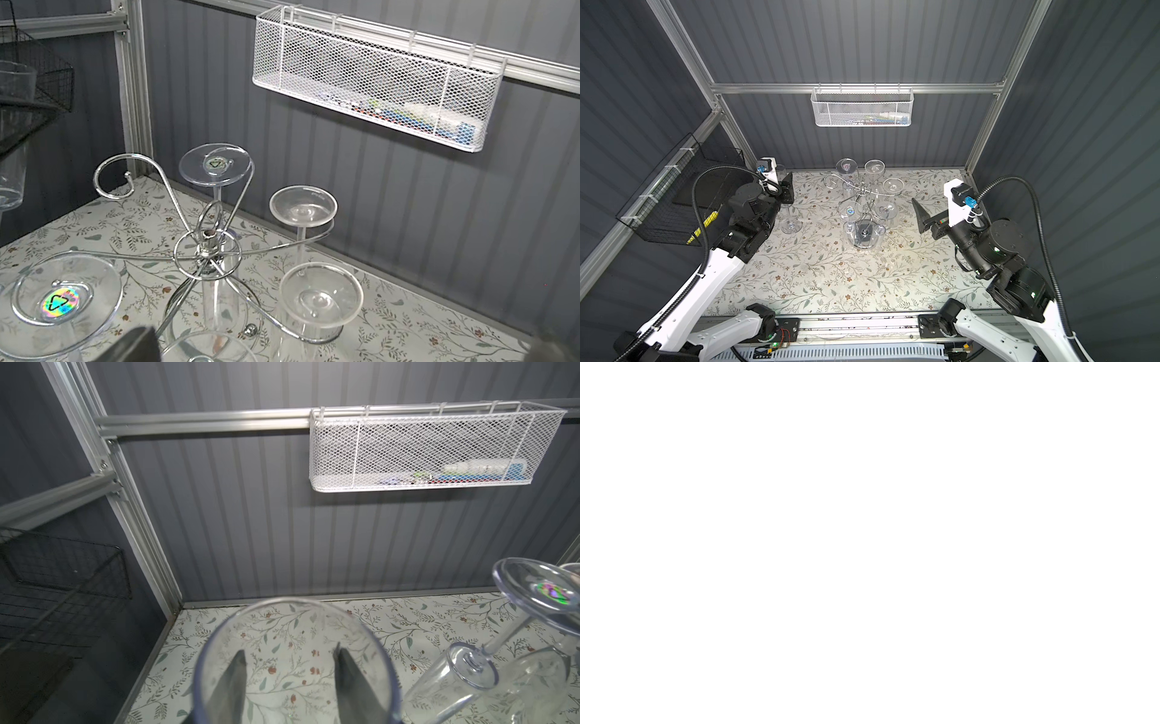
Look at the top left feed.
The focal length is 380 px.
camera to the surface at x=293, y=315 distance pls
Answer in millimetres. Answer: 307 millimetres
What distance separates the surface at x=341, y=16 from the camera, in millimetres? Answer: 641 millimetres
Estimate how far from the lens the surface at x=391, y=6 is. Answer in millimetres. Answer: 593 millimetres
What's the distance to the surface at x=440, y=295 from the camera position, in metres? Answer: 0.779 metres
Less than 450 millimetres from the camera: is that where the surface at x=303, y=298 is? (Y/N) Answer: Y
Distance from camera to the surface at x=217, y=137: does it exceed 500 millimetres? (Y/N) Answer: Y
